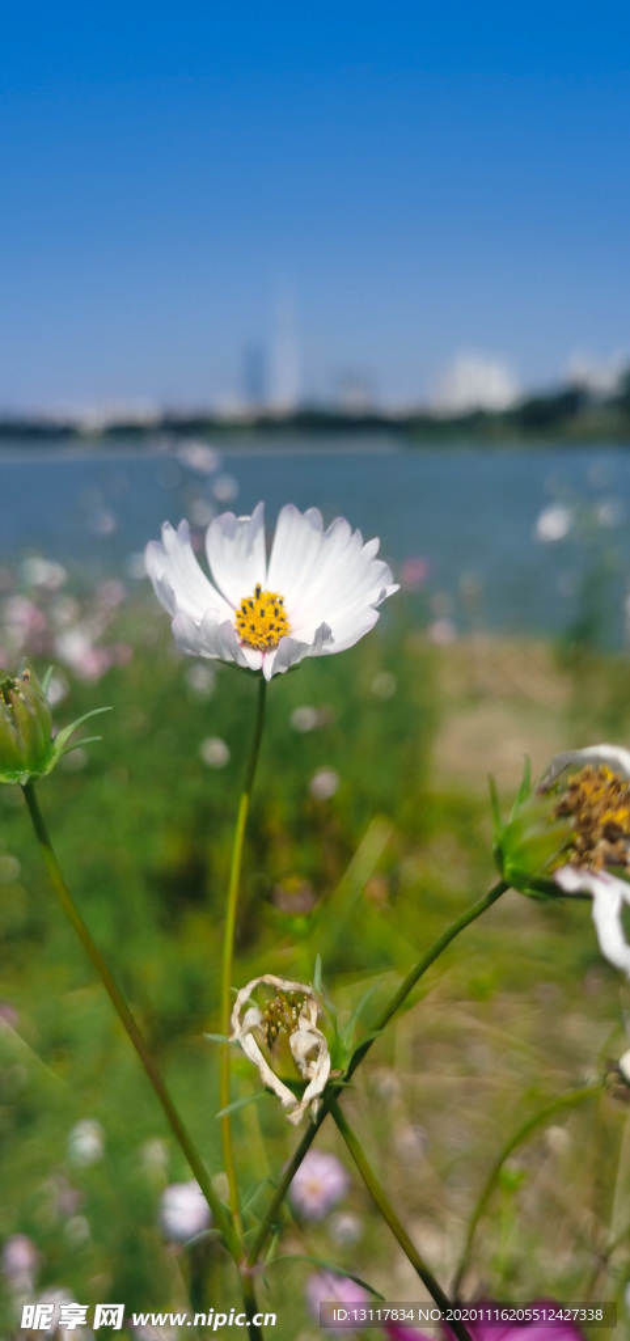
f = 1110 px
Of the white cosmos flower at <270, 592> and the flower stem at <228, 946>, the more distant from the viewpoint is the white cosmos flower.
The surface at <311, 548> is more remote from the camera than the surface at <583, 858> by 8.1 cm.
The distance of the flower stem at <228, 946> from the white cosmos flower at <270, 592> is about 11.9 cm.
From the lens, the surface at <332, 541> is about 31.8 cm away.
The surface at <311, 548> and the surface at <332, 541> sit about 0.8 cm from each other.
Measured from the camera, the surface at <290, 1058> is 24.0 cm away.
